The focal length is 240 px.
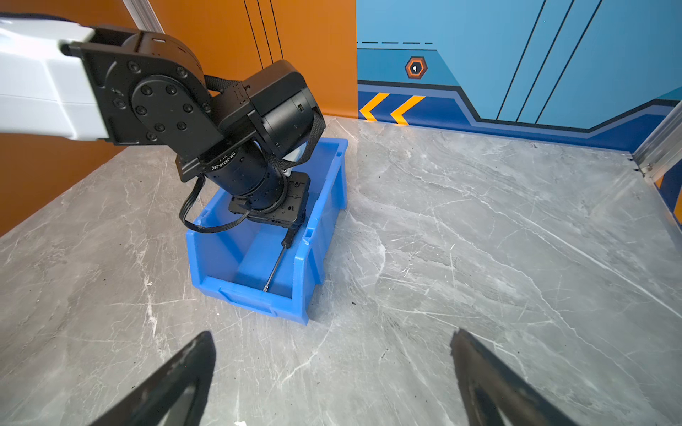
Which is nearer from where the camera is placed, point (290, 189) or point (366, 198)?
point (290, 189)

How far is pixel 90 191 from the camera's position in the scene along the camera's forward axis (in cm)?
54.6

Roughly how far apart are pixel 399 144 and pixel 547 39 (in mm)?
291

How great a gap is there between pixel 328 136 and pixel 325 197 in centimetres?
32.6

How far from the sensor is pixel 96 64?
13.7 centimetres

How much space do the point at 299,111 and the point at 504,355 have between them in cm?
33.0

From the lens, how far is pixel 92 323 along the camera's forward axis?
34.5 cm

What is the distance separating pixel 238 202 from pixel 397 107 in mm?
479

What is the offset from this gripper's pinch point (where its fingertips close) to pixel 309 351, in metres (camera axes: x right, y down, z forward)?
(-0.028, 0.116, 0.197)

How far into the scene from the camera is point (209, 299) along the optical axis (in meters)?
0.348

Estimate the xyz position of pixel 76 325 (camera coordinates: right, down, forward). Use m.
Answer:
(-0.372, 0.163, 0.345)

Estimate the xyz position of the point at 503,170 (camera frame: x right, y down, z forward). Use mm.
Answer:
(321, -63, 450)

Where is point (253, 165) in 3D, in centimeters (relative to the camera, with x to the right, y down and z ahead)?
(-7.9, -3.7, 23.5)

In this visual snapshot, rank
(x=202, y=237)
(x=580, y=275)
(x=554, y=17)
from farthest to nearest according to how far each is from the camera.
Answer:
(x=554, y=17), (x=580, y=275), (x=202, y=237)

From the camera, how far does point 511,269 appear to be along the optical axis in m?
0.329

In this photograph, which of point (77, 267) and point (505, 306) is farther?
point (77, 267)

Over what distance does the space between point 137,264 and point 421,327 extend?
1.492 ft

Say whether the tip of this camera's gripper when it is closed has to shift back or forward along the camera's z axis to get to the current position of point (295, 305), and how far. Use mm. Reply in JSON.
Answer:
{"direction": "forward", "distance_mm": 164}

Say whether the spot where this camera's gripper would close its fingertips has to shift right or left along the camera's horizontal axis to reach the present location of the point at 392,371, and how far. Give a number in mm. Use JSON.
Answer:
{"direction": "right", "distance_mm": 68}

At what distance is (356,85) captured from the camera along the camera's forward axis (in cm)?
59.9

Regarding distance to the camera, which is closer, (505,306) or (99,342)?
(505,306)

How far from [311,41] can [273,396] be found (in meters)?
0.640

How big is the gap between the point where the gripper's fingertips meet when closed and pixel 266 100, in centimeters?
18.1

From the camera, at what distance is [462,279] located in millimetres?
328

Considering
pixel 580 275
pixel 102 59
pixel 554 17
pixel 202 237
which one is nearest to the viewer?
pixel 102 59

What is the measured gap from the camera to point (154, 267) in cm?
39.6

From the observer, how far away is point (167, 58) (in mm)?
152
